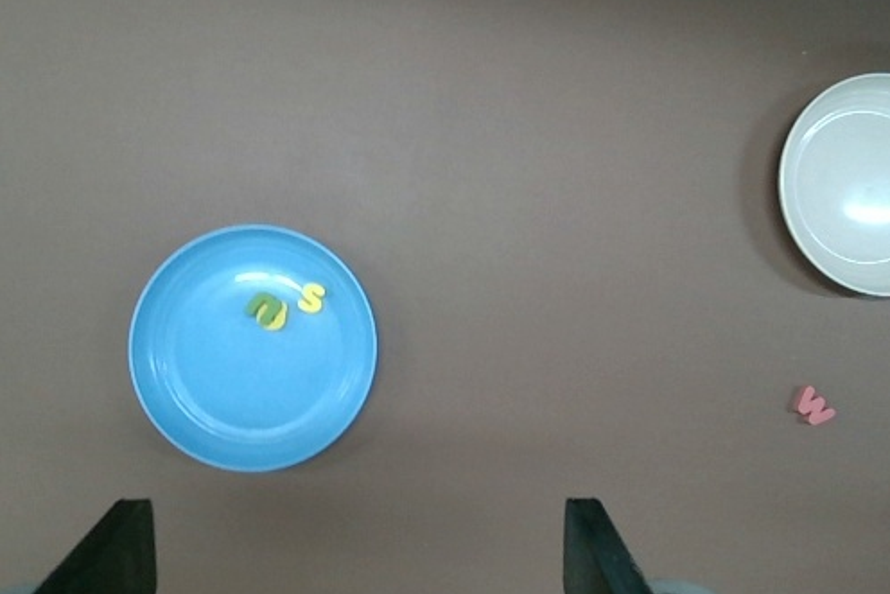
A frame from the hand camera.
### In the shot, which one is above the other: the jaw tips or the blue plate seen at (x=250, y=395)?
the blue plate seen at (x=250, y=395)

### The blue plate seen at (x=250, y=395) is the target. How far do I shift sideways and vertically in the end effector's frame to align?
0.118m to the left, then 0.093m down

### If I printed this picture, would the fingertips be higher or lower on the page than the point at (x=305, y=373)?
lower

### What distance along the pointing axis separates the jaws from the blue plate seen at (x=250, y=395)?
0.402m

